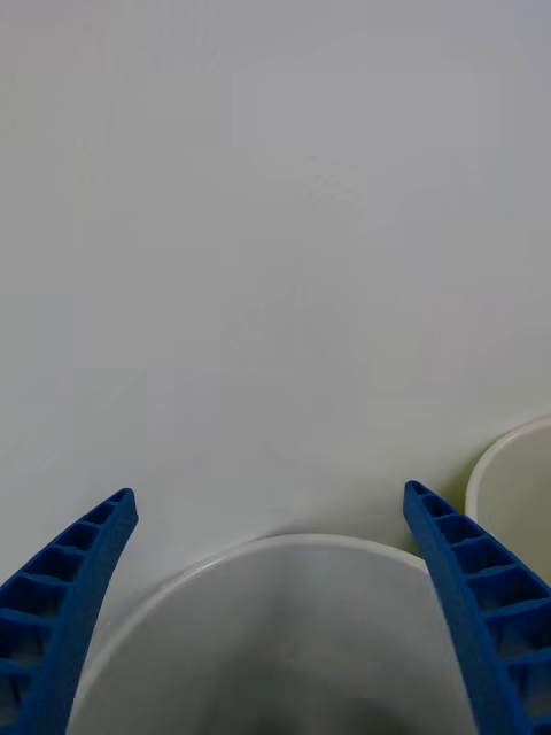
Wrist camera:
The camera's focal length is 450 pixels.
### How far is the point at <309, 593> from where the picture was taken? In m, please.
About 0.254 m

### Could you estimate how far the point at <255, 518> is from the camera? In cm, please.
About 24.8 cm

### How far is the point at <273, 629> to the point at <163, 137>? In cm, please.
About 26.2 cm

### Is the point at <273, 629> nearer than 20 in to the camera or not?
Yes

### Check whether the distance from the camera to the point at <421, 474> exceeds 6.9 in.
Yes

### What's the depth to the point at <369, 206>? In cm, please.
About 20.5 cm

